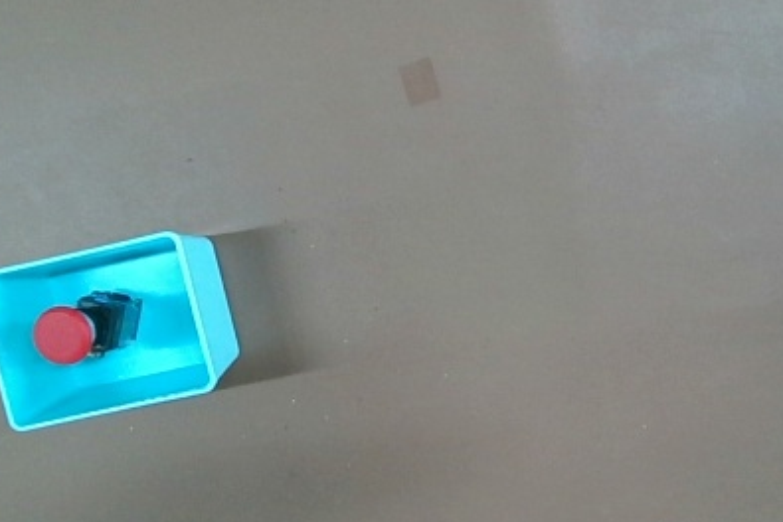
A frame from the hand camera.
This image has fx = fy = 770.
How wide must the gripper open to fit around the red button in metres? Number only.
0.038
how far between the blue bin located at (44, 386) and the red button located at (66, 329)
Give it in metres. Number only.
0.075
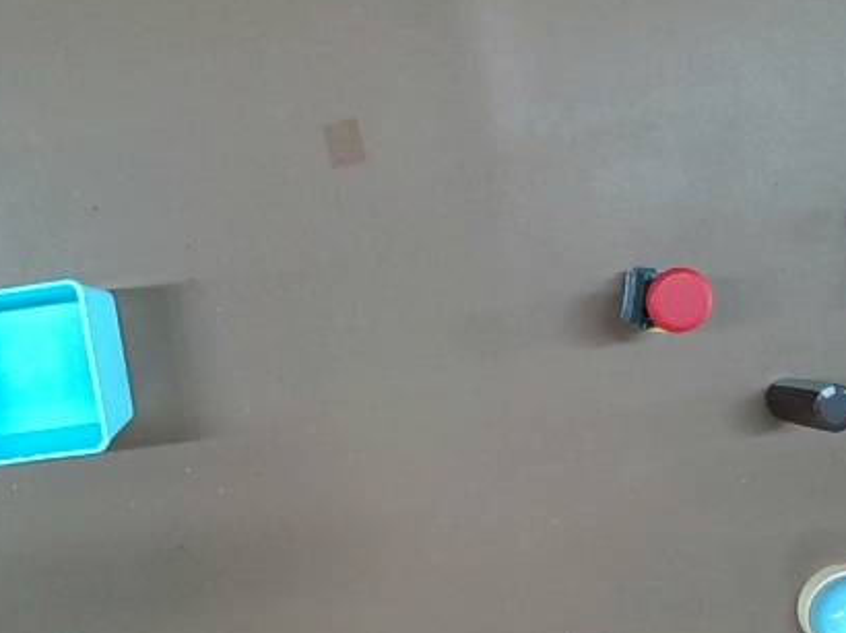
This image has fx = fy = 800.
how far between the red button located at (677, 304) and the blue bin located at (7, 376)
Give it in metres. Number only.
0.450
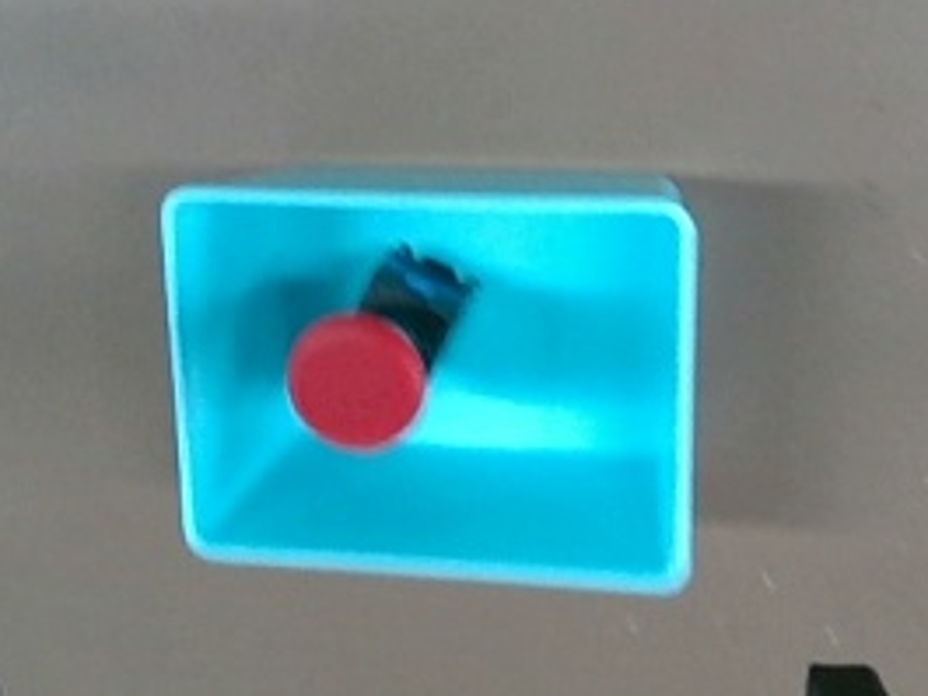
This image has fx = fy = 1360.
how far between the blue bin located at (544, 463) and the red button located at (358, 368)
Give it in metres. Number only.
0.095
